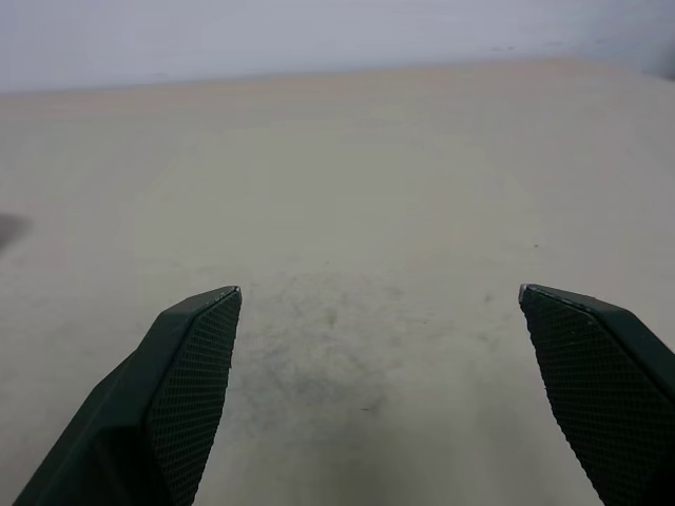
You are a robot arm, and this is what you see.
Prompt: the spot at pixel [614, 391] further than 50 millimeters from cam
Response: yes

Prompt: Depth reading at the spot at pixel [610, 351]?
Response: 71 millimeters

Prompt: What is the depth value of the spot at pixel [408, 448]?
Response: 130 millimeters

Prompt: Work out how far the spot at pixel [383, 275] is from the camera's viewpoint.
Response: 201 millimeters

Prompt: distance camera the spot at pixel [355, 483]
Response: 123 millimeters

Prompt: Guess how far the spot at pixel [439, 427] is from the lens.
Response: 135 millimeters

Prompt: what depth is the spot at pixel [432, 401] at
Response: 144 millimeters

Prompt: Based on this photo, what's the distance between the spot at pixel [355, 483] and the spot at pixel [439, 427]?
Response: 32 millimeters

